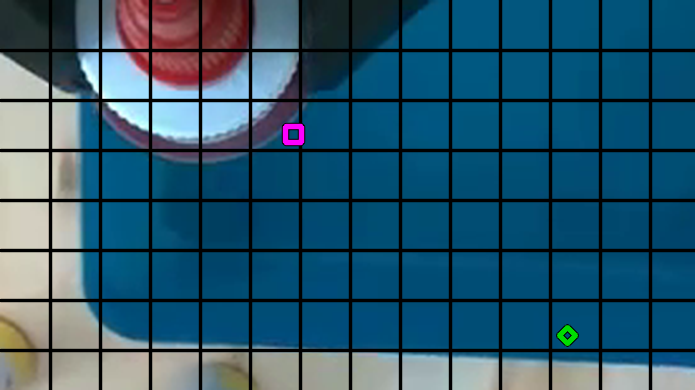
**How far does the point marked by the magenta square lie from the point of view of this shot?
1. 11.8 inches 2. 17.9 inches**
1. 11.8 inches

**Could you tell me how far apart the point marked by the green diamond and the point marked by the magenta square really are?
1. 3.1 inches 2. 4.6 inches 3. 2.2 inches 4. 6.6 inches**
2. 4.6 inches

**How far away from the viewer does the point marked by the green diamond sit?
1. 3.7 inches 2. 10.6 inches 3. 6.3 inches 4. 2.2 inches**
2. 10.6 inches

